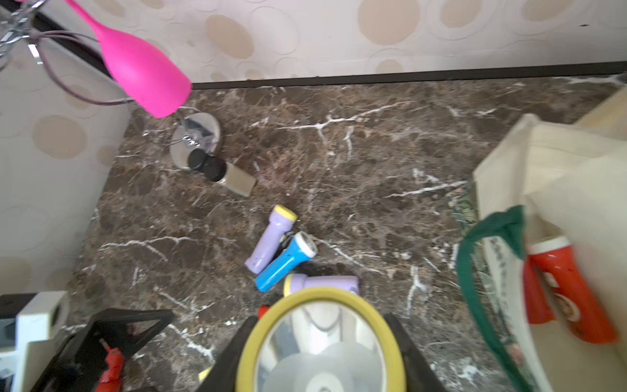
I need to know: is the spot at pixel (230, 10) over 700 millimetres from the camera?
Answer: No
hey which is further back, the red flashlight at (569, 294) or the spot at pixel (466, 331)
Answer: It would be the spot at pixel (466, 331).
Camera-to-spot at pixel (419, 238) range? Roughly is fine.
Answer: It's roughly 397 millimetres from the lens.
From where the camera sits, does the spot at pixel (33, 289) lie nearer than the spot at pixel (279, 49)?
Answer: No
